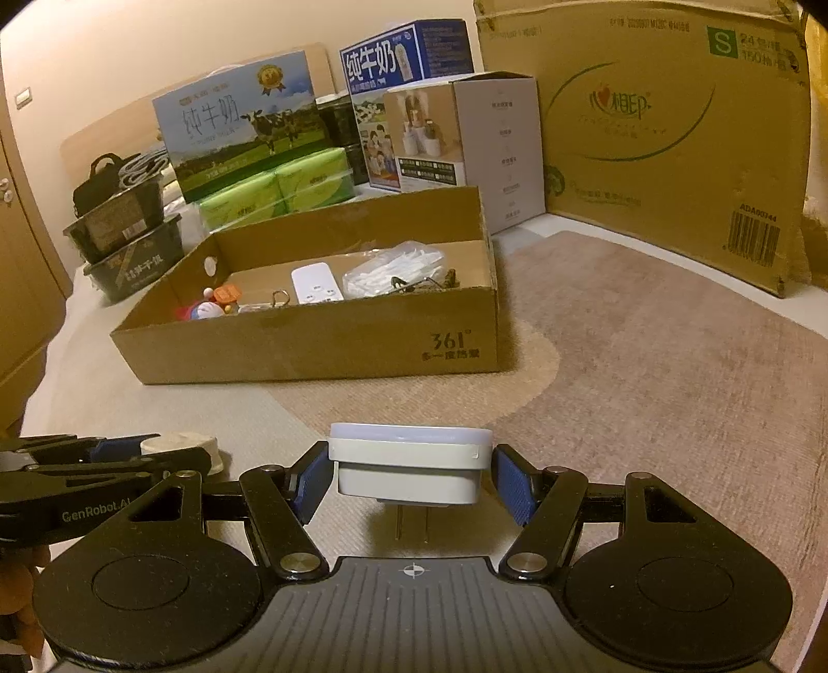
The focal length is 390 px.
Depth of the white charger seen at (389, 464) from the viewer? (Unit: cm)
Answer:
12.1
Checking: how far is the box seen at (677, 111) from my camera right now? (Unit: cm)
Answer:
24.3
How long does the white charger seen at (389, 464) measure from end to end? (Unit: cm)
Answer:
4.9
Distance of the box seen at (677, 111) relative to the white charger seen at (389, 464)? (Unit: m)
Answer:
0.388
